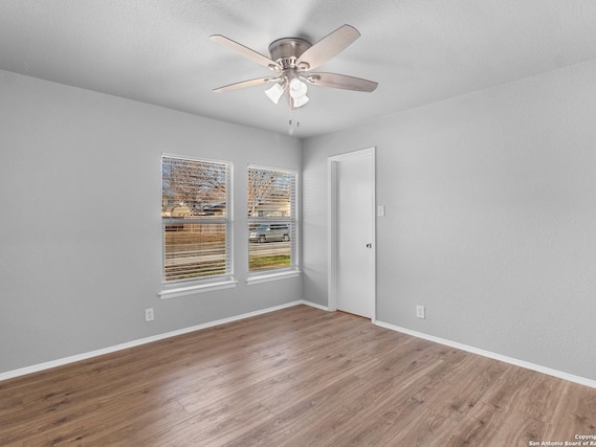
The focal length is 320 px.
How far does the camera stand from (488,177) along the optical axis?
306 cm

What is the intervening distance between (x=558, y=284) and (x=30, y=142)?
456cm

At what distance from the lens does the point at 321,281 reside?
4.62 metres

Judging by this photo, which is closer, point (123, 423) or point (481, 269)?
point (123, 423)

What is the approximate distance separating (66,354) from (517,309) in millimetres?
4050

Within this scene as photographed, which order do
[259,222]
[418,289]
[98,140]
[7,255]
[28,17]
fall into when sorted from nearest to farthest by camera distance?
1. [28,17]
2. [7,255]
3. [98,140]
4. [418,289]
5. [259,222]

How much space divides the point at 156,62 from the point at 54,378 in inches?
105

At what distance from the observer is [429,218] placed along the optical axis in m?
3.47

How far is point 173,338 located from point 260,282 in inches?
51.5

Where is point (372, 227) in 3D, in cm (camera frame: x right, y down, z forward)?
(91, 5, 400)

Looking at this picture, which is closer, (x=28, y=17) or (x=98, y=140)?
(x=28, y=17)

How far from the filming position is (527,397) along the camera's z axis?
2.39m

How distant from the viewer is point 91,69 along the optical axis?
250 cm

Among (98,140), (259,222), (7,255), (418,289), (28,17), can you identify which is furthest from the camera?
(259,222)

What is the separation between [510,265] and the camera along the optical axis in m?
2.94

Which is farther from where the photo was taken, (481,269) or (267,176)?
(267,176)

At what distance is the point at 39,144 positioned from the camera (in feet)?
8.71

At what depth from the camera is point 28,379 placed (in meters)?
2.49

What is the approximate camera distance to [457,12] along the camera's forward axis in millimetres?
1922

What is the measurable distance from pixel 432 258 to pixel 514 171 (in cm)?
111

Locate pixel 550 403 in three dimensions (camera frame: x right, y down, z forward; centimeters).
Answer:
(176, 126, 231)

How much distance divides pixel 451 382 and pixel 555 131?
2.20 meters

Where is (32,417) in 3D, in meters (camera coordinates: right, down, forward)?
(-1.75, 1.28, 2.03)
